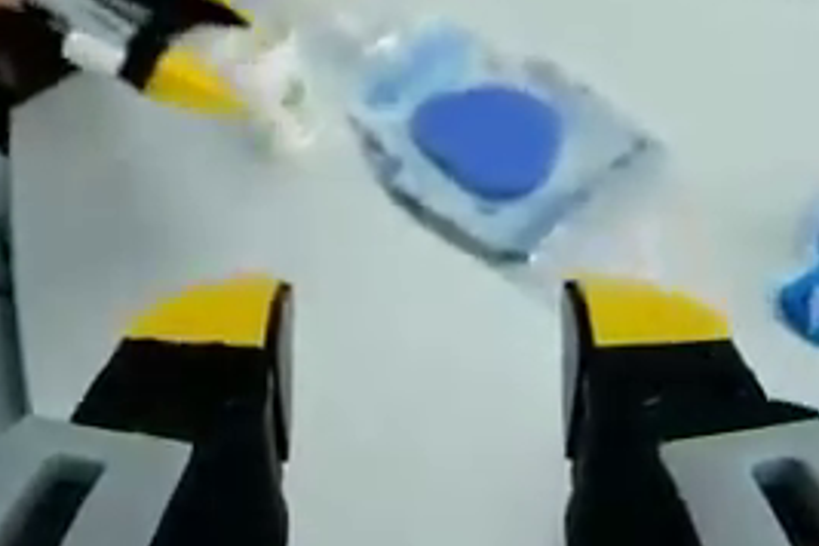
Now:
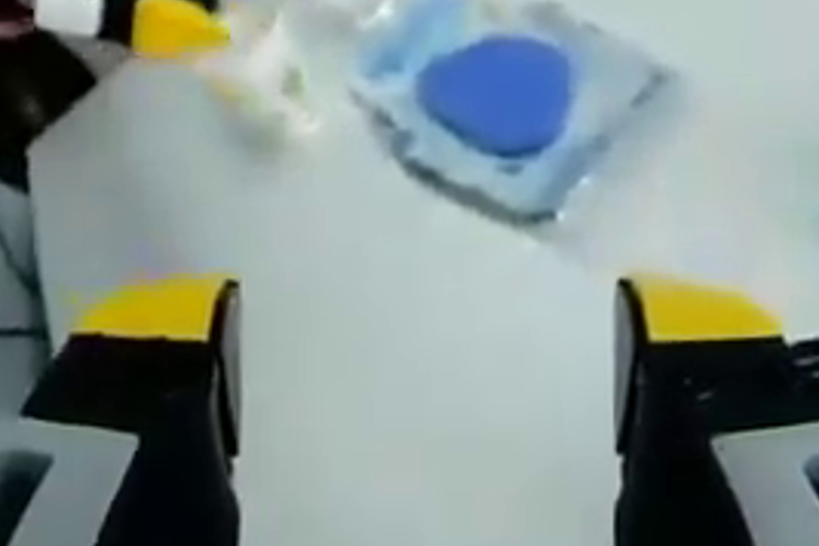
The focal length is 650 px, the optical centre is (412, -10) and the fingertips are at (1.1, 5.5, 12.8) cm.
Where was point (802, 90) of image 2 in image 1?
[769, 173]
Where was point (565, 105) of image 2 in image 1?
[550, 158]
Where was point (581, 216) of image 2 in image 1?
[551, 260]
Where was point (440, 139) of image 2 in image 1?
[425, 171]
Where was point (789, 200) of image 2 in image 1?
[742, 271]
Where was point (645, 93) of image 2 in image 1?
[626, 157]
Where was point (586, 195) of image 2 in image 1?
[558, 242]
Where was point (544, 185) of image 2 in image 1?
[519, 228]
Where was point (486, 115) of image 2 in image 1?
[473, 155]
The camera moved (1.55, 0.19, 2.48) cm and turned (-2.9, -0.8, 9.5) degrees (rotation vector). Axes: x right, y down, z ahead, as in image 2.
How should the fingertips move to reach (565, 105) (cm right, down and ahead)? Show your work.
Match in image 1: (550, 158)
Lens distortion: too large to triangulate
Estimated depth ≈ 32.7 cm
Right of the camera ≈ 7.9 cm
Down from the camera ≈ 6.0 cm
Offset = (right, down, depth) - fingertips = (7.9, 6.0, 32.7) - (1.1, 5.5, 12.8) = (6.8, 0.5, 19.9) cm
Between the fingers? no
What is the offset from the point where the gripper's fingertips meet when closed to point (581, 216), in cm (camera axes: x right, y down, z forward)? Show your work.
Match in image 1: (551, 260)
Lens distortion: too large to triangulate
Estimated depth ≈ 27.6 cm
Right of the camera ≈ 7.7 cm
Down from the camera ≈ 10.3 cm
Offset = (right, down, depth) - fingertips = (7.7, 10.3, 27.6) - (1.1, 5.5, 12.8) = (6.6, 4.8, 14.8) cm
Between the fingers? no
